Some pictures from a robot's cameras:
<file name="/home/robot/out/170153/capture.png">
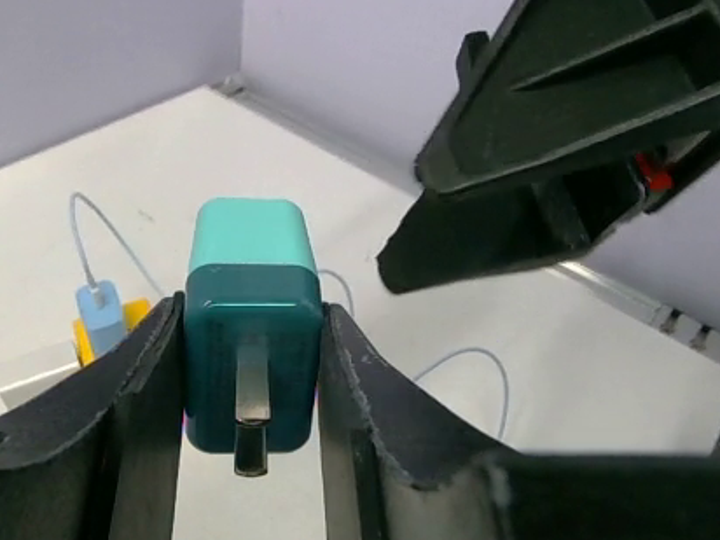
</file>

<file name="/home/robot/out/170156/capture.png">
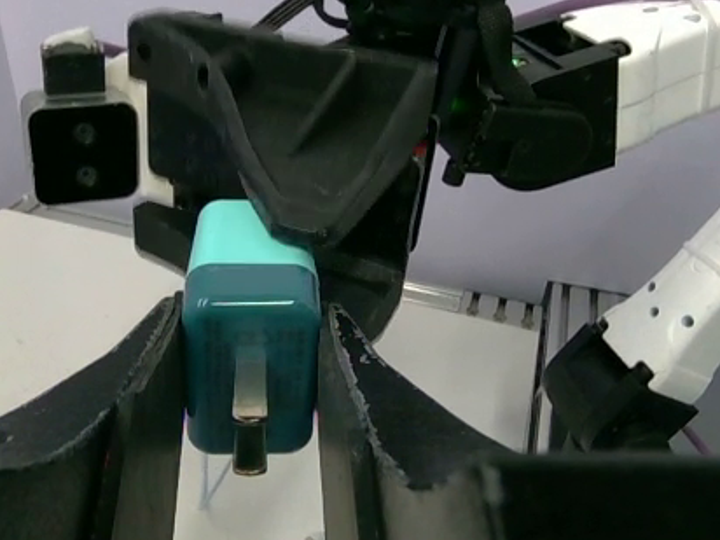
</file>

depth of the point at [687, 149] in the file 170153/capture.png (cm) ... 21
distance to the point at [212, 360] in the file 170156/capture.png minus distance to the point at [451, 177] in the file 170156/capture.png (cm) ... -21
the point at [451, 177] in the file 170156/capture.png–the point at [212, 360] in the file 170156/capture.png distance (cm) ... 23
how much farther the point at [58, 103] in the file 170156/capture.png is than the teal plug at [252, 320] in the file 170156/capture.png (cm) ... 11
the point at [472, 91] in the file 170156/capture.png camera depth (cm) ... 29
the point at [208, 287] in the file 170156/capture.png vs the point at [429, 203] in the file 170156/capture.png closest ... point at [208, 287] in the file 170156/capture.png
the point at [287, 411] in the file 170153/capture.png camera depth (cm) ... 9
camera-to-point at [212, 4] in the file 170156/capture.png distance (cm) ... 72
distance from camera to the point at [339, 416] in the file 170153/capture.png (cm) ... 9
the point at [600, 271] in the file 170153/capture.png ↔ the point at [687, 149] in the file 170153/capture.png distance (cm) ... 59
